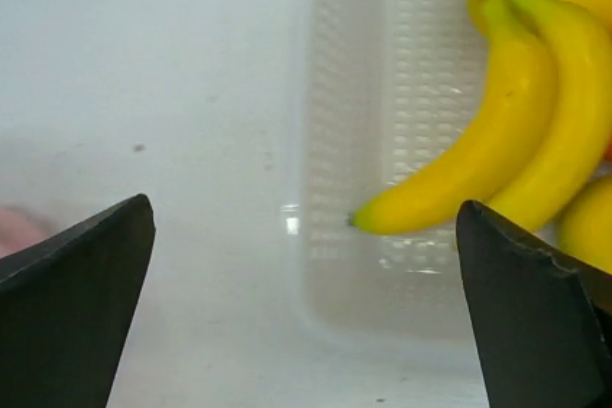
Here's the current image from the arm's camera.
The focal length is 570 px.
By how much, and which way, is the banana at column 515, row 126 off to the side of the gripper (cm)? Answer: 10.5 cm to the right.
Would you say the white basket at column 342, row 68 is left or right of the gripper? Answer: Right.
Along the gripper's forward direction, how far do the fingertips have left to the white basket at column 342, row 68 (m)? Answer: 0.200 m.
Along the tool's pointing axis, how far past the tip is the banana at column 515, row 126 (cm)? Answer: 11.8 cm.
